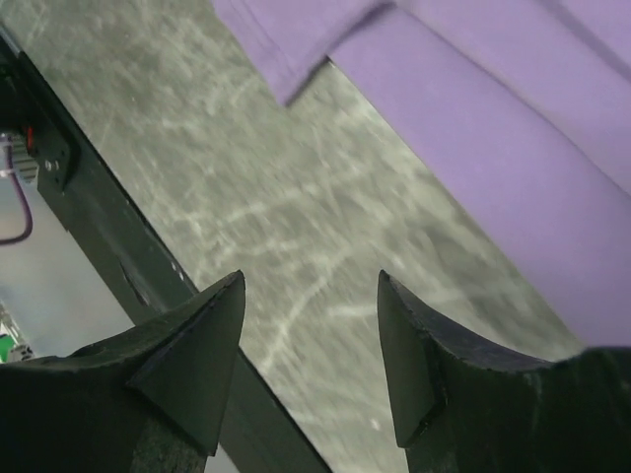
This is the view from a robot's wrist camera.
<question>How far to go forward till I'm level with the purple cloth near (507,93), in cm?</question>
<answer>6.6 centimeters.</answer>
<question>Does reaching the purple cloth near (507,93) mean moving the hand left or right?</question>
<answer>Right.</answer>
